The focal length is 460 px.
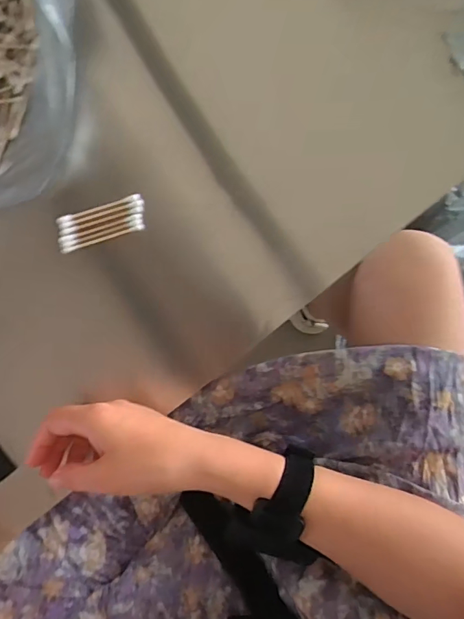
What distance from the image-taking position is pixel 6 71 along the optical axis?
0.411 m

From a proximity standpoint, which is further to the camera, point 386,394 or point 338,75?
point 338,75

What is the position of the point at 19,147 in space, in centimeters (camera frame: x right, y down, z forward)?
(-18.8, -14.3, 40.9)

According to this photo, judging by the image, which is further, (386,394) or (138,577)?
(138,577)

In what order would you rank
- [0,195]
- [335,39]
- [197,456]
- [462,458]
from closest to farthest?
[197,456], [462,458], [0,195], [335,39]

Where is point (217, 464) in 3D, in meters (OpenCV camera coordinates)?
(-0.010, 0.102, 0.306)

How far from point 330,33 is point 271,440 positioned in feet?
1.971

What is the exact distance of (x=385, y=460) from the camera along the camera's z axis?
361 mm

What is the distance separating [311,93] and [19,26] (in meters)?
0.451

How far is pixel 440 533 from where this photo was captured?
312 millimetres

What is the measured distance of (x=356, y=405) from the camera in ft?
1.269

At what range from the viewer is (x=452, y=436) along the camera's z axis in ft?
1.151

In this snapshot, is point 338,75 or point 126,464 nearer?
point 126,464

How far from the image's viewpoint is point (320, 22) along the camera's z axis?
705 mm

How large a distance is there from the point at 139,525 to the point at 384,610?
24.3 cm

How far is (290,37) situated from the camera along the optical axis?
0.740 m

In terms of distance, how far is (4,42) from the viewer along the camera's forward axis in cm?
41.1

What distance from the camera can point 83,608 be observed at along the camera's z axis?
0.411 m

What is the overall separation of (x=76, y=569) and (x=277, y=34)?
0.790 meters

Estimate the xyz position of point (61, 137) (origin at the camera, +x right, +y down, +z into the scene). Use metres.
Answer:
(-0.147, -0.148, 0.398)

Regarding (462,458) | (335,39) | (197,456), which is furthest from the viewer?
(335,39)

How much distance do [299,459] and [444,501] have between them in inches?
4.71

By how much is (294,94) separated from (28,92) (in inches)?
18.40
